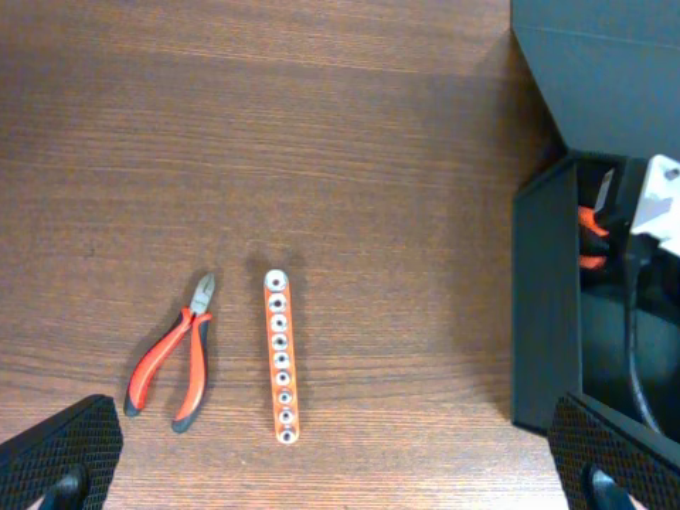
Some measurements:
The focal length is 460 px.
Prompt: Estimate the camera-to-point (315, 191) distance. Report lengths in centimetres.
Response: around 36.8 centimetres

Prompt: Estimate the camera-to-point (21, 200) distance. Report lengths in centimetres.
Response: around 34.7 centimetres

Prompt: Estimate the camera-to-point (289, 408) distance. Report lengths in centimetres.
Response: around 31.9 centimetres

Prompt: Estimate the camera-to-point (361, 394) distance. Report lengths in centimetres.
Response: around 33.7 centimetres

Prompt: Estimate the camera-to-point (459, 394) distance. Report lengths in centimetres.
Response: around 34.3 centimetres

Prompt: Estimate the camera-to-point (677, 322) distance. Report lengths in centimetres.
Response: around 31.5 centimetres

